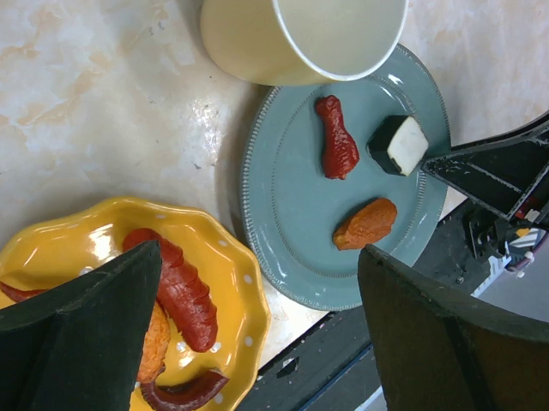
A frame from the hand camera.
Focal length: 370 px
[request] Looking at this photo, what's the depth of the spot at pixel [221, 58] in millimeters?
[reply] 223 millimetres.
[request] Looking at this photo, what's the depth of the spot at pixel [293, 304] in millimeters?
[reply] 317 millimetres.
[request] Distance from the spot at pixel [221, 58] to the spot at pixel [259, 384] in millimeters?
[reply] 256 millimetres.
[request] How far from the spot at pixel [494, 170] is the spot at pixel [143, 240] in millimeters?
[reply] 281 millimetres.
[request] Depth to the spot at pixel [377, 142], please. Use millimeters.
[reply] 309 millimetres.
